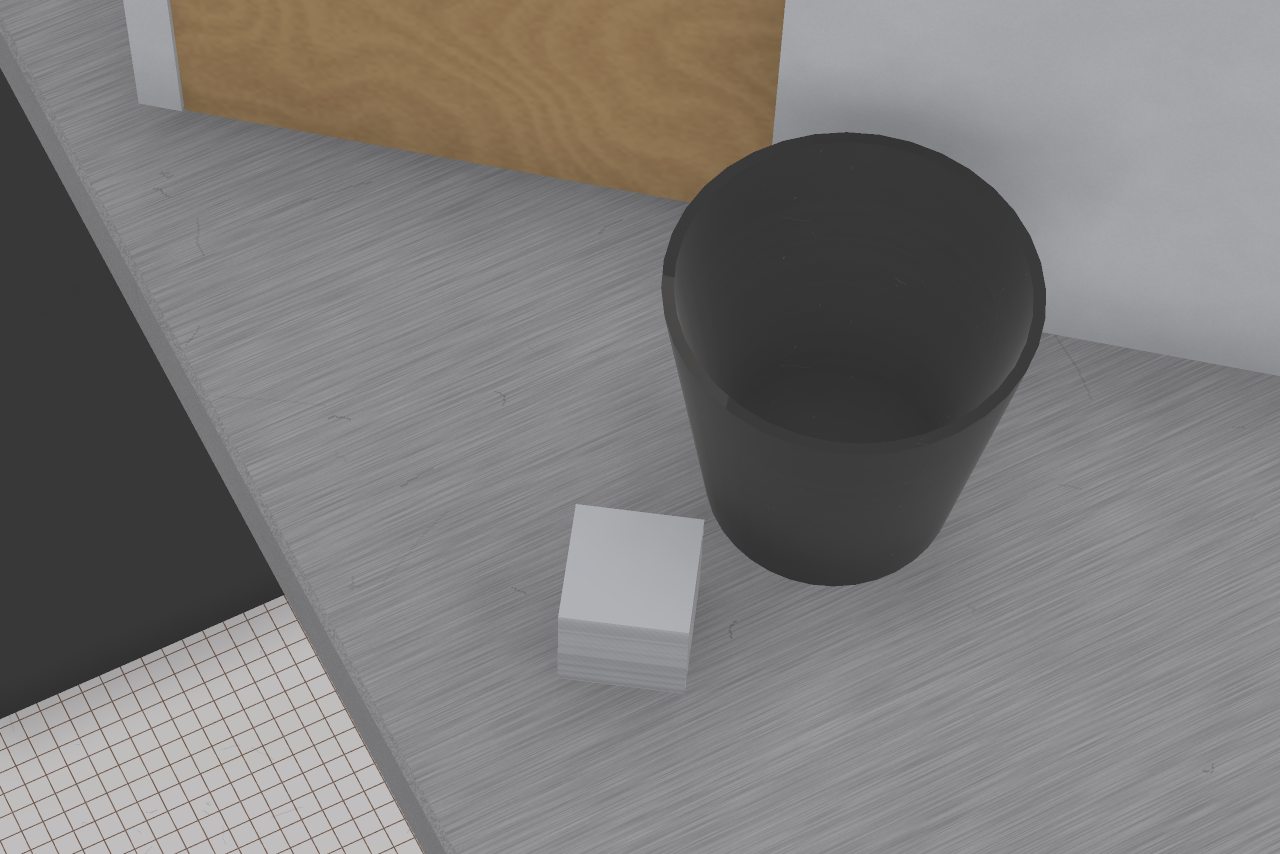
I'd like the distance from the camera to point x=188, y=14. about 0.979 metres
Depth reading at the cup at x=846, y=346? about 0.975 metres
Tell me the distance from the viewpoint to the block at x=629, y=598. about 0.916 metres
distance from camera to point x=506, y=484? about 0.968 metres
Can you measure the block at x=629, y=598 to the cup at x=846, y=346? about 0.103 metres
